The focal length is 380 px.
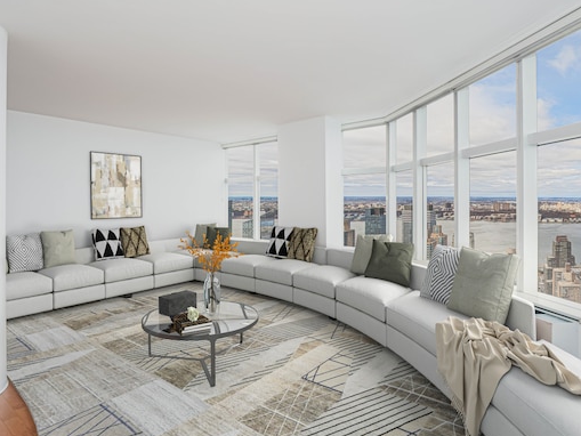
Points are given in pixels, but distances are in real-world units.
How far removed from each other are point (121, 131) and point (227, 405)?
16.9 feet

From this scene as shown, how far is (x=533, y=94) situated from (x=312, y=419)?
3.03m

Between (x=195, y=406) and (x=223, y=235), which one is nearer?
(x=195, y=406)

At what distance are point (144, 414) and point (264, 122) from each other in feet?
14.8

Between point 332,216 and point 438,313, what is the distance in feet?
9.36

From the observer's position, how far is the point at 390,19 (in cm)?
272

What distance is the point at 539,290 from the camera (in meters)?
3.25

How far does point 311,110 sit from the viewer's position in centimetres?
530

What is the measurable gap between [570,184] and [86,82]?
450cm

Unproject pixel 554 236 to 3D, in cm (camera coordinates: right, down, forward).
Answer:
(205, 14, 311)

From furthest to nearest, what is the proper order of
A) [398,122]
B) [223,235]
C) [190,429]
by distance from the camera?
[223,235]
[398,122]
[190,429]

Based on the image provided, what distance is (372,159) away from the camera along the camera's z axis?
5914 millimetres

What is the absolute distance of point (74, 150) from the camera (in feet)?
18.6

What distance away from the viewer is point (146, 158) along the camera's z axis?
21.8ft

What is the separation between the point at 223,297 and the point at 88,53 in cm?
348

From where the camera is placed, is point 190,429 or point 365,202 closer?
point 190,429

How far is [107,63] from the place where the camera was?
3.38m

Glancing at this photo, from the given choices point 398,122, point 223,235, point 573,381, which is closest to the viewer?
point 573,381

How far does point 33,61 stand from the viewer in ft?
10.8

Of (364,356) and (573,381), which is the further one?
(364,356)

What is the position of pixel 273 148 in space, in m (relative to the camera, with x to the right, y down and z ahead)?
(-0.34, -1.33, 7.31)

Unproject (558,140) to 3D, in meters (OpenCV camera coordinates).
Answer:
(2.03, -0.59, 3.00)

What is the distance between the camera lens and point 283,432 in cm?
233
